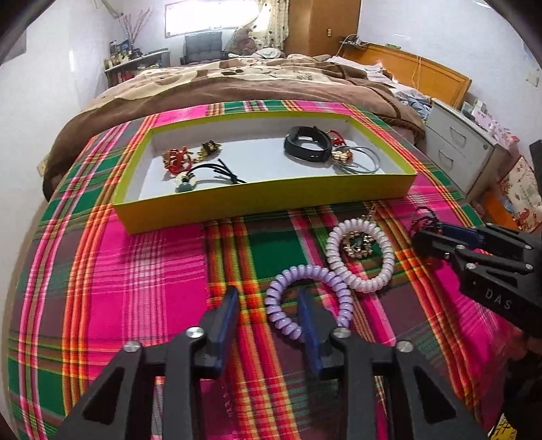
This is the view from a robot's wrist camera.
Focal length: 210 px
[request] From the viewpoint of this shot, is the spot at (389, 244) under 10 centimeters away? (Y/N)
[reply] N.
[request] Which object lies further away from the lens, the spot at (238, 370) or the spot at (229, 70)? Answer in a sentence.
[reply] The spot at (229, 70) is farther.
[request] Tell me the distance between the camera and the spot at (186, 264). Answer in a sentence.
[reply] That's 13.7 centimeters.
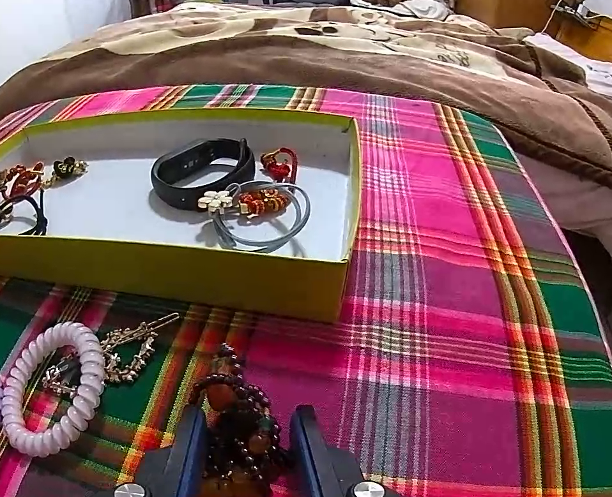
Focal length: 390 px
[request] From the viewpoint of this shot, is the spot at (313, 72) under 54 centimeters away? (Y/N)
[reply] N.
[request] Which object lies further away from the lens, the spot at (552, 219) or the spot at (103, 445)? Answer in a sentence.
[reply] The spot at (552, 219) is farther.
[request] Tell me the distance between the camera and the spot at (97, 440). Answer in a sentence.
[reply] That's 11.2 centimeters.
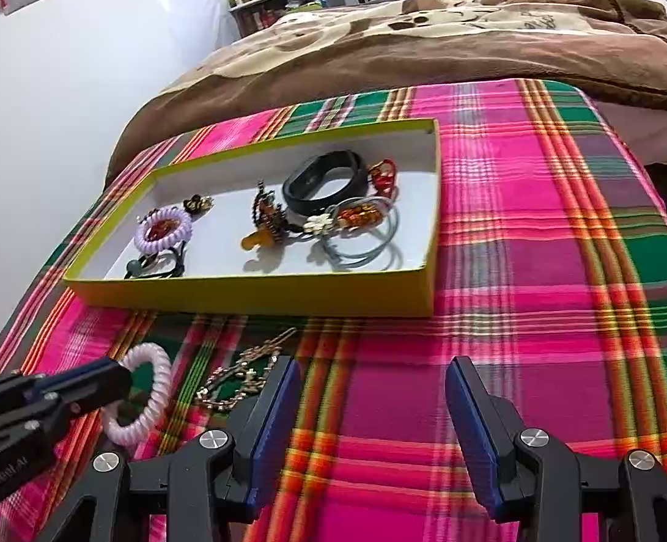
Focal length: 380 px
[request] From the viewpoint of this shot, is the spot at (183, 319) under 35 centimeters away? (Y/N)
[reply] Y.
[request] Which object lies further away from the lens, the spot at (600, 423) or the spot at (622, 259)? Answer in a sentence.
[reply] The spot at (622, 259) is farther.
[request] Tell me the distance between the camera and the spot at (546, 121). Answer in a sentence.
[reply] That's 26.7 centimeters.
